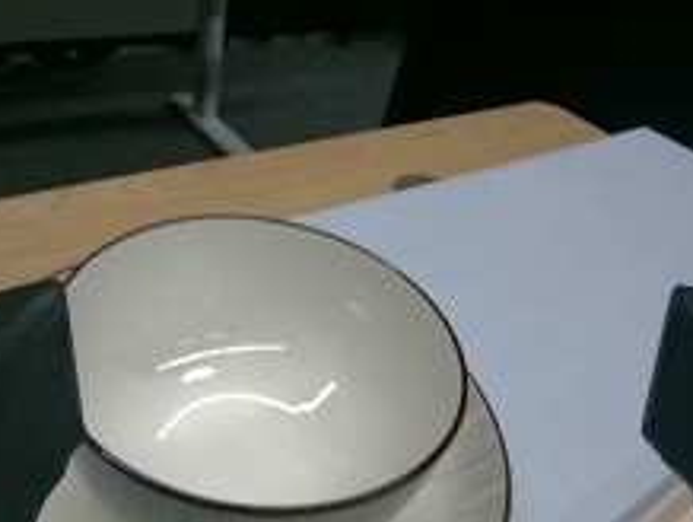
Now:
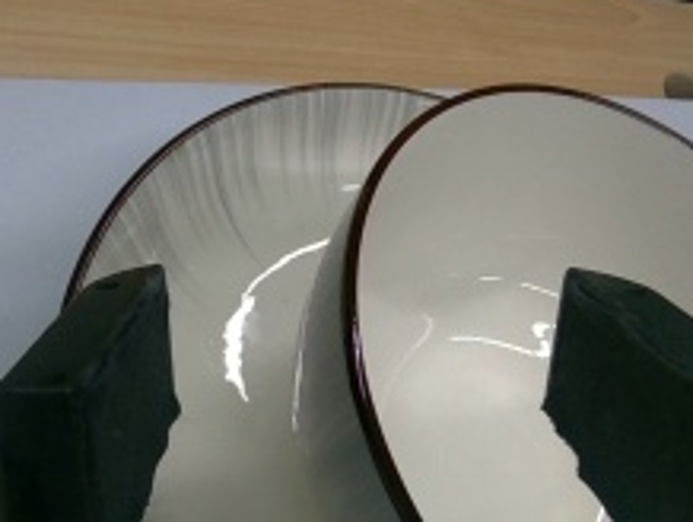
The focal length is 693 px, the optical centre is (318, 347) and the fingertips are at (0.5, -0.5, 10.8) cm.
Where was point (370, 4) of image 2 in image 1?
[145, 205]
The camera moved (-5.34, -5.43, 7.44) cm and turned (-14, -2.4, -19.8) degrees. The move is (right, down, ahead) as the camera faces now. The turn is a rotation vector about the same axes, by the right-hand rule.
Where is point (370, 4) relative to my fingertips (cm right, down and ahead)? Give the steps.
In image 1: (145, 205)
Lens distortion: small
With the camera's turn undone = (145, 205) rotated by (14, 2.4, 19.8) degrees = (254, -31)
Shift in x = 254 - 370 = -116 px
Pixels from centre = 254 - 318 = -64 px
Depth = (focal length · move right - pixels from centre · move ahead) / shift = (693 · (-5.34) - (-64) · 7.44) / (-116) = (-3700.62 - (-476.16)) / (-116) = -3224.46 / (-116) = 27.8 cm
Right of the camera = (x - centre x) · depth / focal length = (370 - 318) · 27.8 / 693 = 2.1 cm
Down from the camera = (y - centre y) · depth / focal length = (4 - 347) · 27.8 / 693 = -13.8 cm
Offset = (right, down, depth) - fingertips = (2.1, -13.8, 27.8) - (0.5, -0.5, 10.8) = (1.6, -13.3, 17.0) cm
Is that point where the fingertips would close? no
